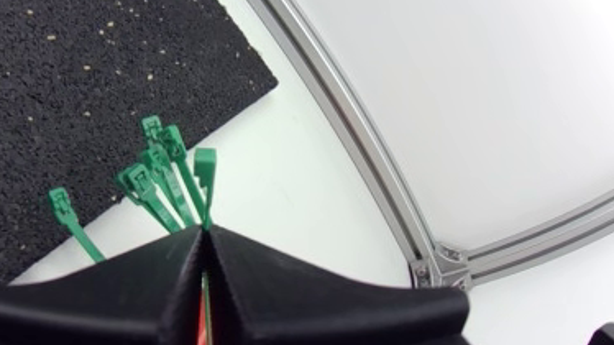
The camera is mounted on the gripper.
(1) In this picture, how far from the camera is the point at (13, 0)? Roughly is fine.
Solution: 0.16 m.
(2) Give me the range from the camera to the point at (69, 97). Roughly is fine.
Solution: 0.18 m.
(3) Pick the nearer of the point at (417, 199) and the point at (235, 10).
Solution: The point at (235, 10).
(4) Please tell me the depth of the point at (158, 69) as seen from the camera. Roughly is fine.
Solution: 0.25 m.
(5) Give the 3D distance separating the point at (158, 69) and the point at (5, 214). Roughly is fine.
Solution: 0.15 m.
